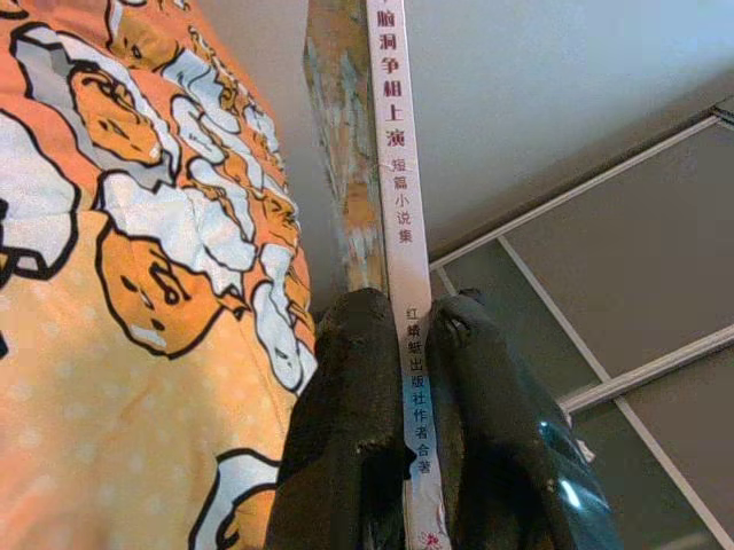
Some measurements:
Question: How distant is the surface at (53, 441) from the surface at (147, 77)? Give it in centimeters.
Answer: 50.1 centimeters

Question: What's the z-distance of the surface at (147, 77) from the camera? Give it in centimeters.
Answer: 58.9 centimeters

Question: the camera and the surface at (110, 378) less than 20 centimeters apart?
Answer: no

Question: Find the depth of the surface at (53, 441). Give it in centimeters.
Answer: 24.1 centimeters

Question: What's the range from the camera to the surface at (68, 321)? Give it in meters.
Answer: 0.284 meters

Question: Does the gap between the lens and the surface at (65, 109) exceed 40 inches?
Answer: no

